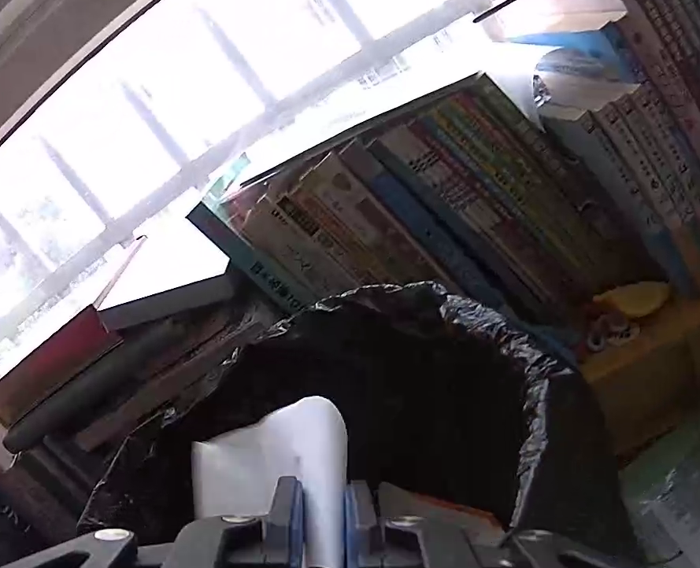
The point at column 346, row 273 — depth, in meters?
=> 0.425
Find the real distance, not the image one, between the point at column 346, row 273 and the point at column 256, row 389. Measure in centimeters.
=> 11.6
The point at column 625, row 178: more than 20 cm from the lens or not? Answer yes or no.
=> Yes
